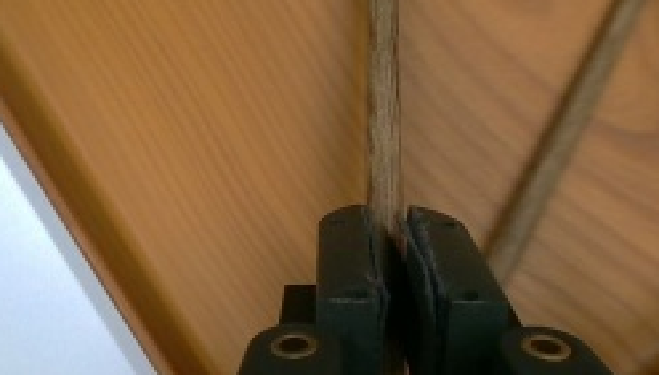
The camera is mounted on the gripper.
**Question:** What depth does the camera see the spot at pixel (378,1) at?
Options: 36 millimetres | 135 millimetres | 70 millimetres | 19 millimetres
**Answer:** 135 millimetres

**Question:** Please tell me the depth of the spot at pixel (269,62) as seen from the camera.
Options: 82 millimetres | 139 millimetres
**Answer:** 139 millimetres

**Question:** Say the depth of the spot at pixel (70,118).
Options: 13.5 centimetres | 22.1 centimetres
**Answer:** 13.5 centimetres

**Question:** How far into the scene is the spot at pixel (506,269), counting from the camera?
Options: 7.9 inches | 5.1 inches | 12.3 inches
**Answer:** 5.1 inches

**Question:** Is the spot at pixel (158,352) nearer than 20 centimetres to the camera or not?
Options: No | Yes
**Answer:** Yes

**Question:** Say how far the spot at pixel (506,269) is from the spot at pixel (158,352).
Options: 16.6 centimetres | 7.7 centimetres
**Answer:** 7.7 centimetres

